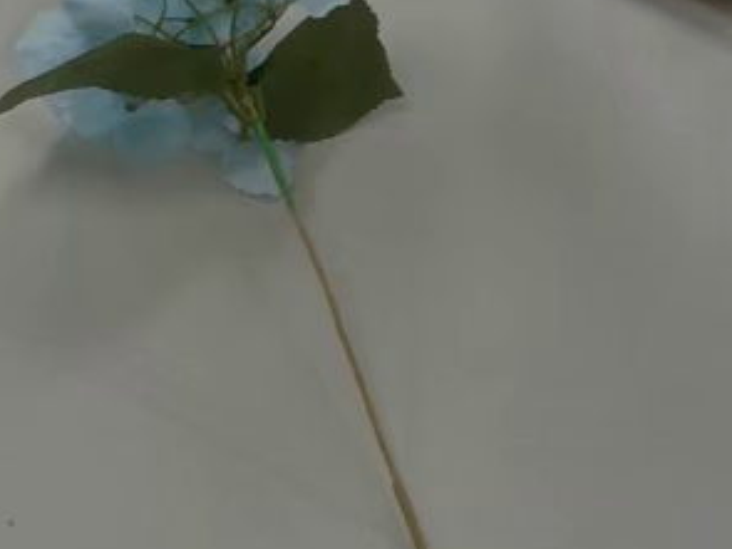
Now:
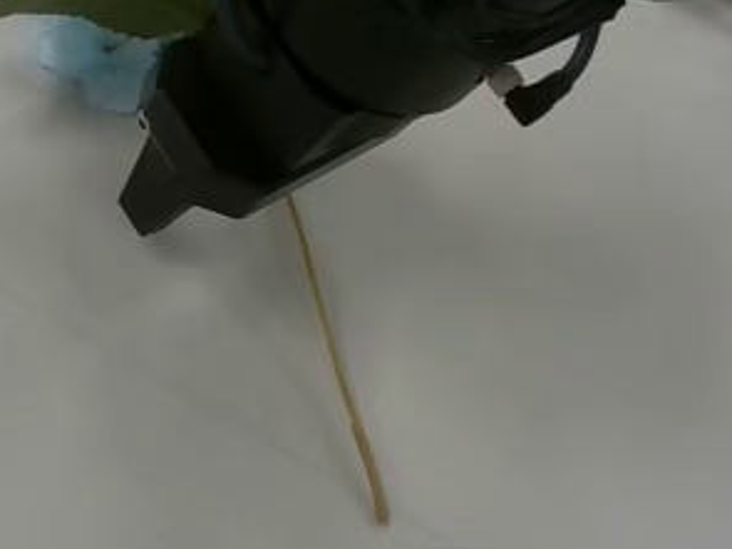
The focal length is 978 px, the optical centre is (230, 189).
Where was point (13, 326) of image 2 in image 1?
[32, 371]
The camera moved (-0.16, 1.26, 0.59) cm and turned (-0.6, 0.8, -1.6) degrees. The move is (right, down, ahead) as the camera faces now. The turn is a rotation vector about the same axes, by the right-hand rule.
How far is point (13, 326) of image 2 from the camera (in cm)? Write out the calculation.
In image 1: (32, 371)
Lens distortion: small
Corrected for the turn = (32, 371) rotated by (0.6, -0.8, 1.6) degrees = (13, 355)
Parallax in y = 355 − 326 = 29 px
Pixels from centre = 355 − 189 = 166 px
Depth = (focal length × move down − pixels from centre × move ahead) ÷ parallax = (978 × 1.26 − 166 × 0.59) ÷ 29 = (1232.28 − 97.94) ÷ 29 = 1134.34 ÷ 29 = 39.1 cm
